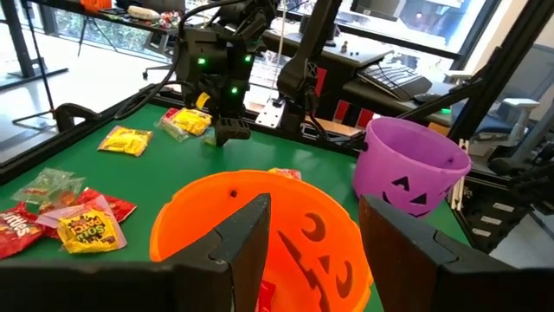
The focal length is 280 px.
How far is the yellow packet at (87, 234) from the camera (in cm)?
34.1
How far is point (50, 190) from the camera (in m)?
0.375
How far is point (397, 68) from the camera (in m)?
1.152
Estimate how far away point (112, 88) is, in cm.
261.2
